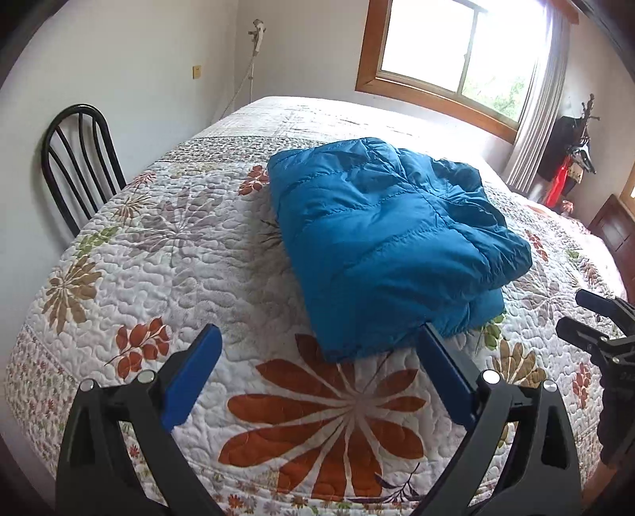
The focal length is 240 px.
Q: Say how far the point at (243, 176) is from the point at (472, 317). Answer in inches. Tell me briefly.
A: 16.7 inches or so.
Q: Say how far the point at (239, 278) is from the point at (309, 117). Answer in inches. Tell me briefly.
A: 28.0 inches or so.
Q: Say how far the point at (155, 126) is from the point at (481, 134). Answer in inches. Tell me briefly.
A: 92.3 inches or so.
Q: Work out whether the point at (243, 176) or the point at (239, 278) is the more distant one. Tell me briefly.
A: Looks like the point at (243, 176).
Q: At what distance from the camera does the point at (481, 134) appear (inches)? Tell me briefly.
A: About 59.8 inches.
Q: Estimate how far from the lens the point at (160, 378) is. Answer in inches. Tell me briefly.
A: About 2.6 inches.
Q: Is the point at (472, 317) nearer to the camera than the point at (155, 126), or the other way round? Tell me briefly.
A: Going with the point at (472, 317).
